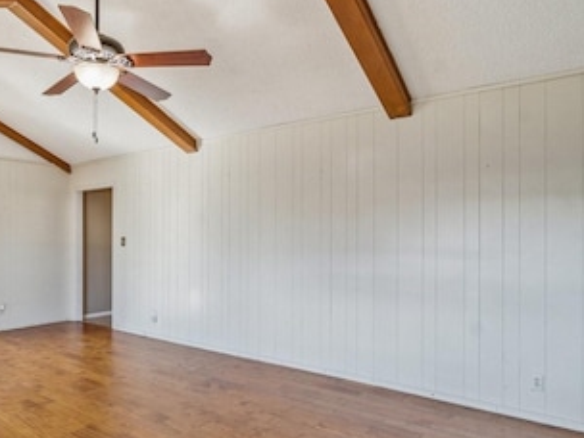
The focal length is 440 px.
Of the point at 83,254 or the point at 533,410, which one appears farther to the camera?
the point at 83,254

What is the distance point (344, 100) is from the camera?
14.0 feet

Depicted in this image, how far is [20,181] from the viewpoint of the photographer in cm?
615

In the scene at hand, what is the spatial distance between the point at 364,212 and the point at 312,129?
1018 mm

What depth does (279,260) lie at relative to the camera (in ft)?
15.8

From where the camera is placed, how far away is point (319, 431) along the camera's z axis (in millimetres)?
3143

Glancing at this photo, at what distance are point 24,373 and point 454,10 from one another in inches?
189

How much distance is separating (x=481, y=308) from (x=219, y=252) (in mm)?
2799

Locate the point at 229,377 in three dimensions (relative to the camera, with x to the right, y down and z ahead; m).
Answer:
(-0.66, 1.58, 4.23)

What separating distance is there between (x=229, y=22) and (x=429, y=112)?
185 cm

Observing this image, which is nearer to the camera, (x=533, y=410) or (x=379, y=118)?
(x=533, y=410)

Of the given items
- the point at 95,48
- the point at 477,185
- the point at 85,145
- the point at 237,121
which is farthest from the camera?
the point at 85,145

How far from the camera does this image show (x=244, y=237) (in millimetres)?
5046

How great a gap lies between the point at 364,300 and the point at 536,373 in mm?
1396

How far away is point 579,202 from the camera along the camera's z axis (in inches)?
140

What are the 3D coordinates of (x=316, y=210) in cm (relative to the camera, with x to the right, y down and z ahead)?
(18, -7, 459)

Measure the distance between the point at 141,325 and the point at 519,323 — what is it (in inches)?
179

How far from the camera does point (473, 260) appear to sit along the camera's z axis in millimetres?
3849

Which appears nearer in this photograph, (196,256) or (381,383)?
(381,383)

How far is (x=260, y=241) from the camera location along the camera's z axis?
493 cm

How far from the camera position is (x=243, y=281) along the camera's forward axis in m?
5.06

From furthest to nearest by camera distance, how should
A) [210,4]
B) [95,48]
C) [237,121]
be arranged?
[237,121]
[210,4]
[95,48]

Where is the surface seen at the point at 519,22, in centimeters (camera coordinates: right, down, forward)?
(143, -128, 325)
